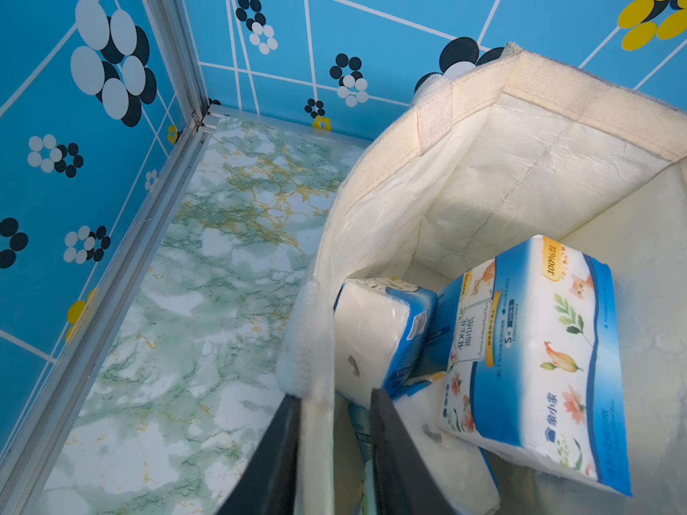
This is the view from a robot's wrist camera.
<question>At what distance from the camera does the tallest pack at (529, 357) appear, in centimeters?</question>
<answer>It's roughly 18.4 cm from the lens.</answer>
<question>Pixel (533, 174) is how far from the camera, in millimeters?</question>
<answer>Approximately 251 mm.</answer>
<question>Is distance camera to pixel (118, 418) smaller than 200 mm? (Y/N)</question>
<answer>N</answer>
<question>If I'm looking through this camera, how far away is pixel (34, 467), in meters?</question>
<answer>About 0.286 m from the camera.</answer>
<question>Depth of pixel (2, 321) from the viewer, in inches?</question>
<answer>The camera is 10.7 in from pixel (2, 321).</answer>
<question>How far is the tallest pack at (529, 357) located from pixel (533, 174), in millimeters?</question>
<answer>Estimated: 149 mm.</answer>
